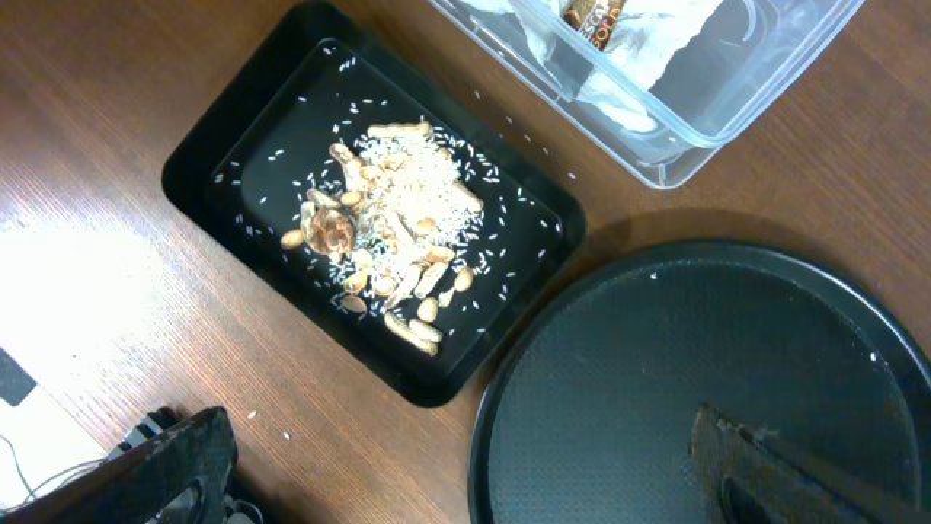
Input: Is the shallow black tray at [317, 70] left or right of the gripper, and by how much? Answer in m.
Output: left: 0.121 m
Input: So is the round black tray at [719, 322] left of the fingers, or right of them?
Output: right
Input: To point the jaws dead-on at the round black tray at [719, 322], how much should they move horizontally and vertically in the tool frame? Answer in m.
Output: right: 0.198 m; down: 0.133 m
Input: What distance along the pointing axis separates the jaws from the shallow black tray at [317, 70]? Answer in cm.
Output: 33.8 cm
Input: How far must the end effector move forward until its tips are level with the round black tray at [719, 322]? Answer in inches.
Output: 9.5 in
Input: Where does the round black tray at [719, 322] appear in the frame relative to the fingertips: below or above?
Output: above
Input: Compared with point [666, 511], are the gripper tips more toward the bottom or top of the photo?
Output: top
